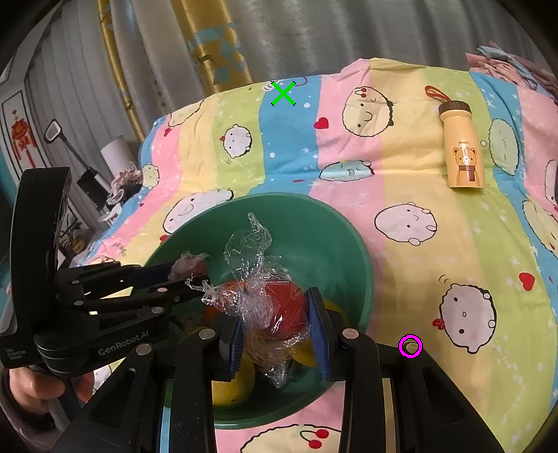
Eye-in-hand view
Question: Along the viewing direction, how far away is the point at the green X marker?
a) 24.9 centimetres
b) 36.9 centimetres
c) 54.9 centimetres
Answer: b

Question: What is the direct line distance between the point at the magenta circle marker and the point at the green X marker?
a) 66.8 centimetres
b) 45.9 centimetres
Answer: b

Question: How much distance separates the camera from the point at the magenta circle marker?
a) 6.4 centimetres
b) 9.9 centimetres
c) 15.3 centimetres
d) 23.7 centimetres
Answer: a

